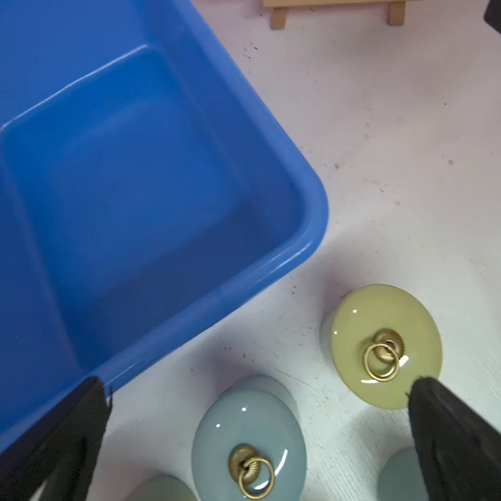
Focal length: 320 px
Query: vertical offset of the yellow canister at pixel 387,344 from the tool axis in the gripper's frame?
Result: down 3.4in
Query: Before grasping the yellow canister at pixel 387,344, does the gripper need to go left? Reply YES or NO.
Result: NO
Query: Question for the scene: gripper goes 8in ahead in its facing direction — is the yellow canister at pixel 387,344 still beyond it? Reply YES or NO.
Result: NO
